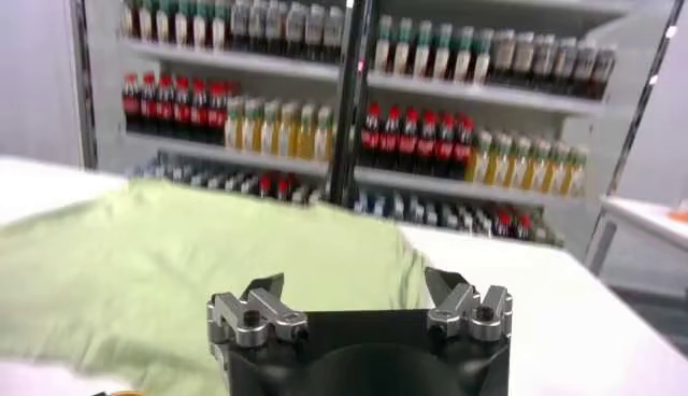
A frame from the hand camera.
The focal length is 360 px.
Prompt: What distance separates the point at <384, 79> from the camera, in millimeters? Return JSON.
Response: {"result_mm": 1150}

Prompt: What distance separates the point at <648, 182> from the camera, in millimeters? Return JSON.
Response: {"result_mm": 1923}

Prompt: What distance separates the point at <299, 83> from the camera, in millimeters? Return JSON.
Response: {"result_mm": 1328}

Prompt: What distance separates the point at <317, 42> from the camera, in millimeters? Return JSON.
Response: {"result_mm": 1246}

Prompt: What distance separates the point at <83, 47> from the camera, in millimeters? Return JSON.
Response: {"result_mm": 1967}

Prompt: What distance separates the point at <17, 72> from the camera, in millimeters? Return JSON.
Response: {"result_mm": 2074}

